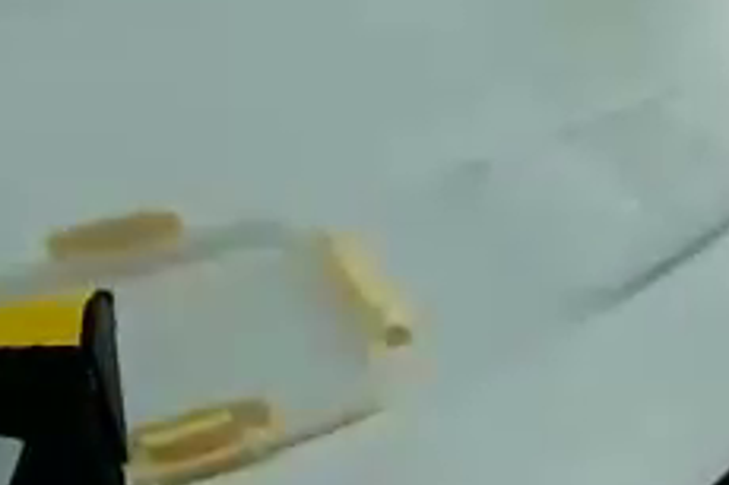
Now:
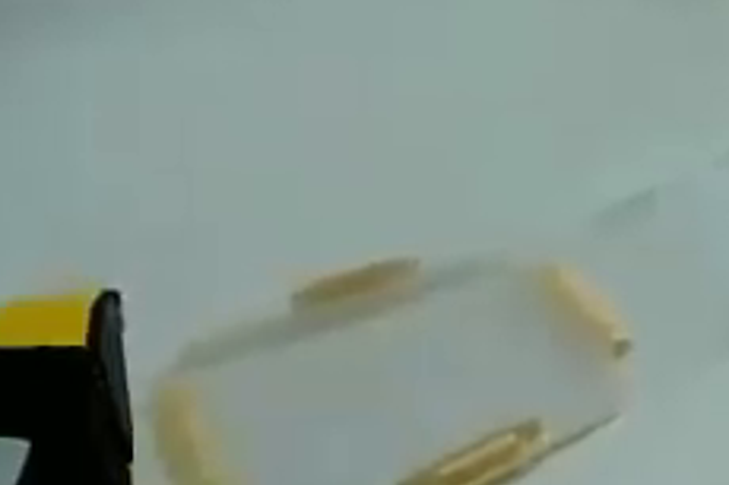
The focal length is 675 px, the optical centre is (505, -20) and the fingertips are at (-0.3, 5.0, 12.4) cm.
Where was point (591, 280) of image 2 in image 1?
[372, 256]
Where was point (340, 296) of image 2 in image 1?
[100, 247]
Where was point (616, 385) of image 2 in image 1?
[379, 376]
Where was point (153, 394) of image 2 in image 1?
out of view
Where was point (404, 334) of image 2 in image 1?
[163, 292]
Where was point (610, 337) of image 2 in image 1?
[382, 322]
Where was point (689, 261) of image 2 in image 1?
[509, 242]
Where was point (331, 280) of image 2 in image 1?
[88, 228]
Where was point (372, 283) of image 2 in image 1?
[134, 237]
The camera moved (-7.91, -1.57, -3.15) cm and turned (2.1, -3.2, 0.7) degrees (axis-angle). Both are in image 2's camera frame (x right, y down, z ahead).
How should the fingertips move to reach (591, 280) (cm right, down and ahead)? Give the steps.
Match in image 1: (372, 256)
Lens distortion: too large to triangulate
Depth: about 31.6 cm
Right of the camera: about 4.3 cm
Down from the camera: about 15.2 cm
Offset = (right, down, depth) - fingertips = (4.3, 15.2, 31.6) - (-0.3, 5.0, 12.4) = (4.6, 10.2, 19.2) cm
Is that point where the fingertips would close? no
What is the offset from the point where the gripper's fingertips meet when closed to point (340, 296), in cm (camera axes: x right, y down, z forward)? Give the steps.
Match in image 1: (100, 247)
Lens distortion: too large to triangulate
Depth: about 26.3 cm
Right of the camera: about -7.1 cm
Down from the camera: about 13.7 cm
Offset = (right, down, depth) - fingertips = (-7.1, 13.7, 26.3) - (-0.3, 5.0, 12.4) = (-6.8, 8.7, 13.9) cm
Is that point where the fingertips would close? no
